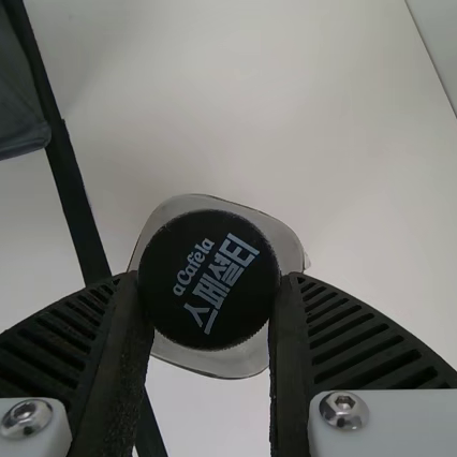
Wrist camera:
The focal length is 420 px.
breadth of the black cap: 37 millimetres
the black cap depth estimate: 110 millimetres
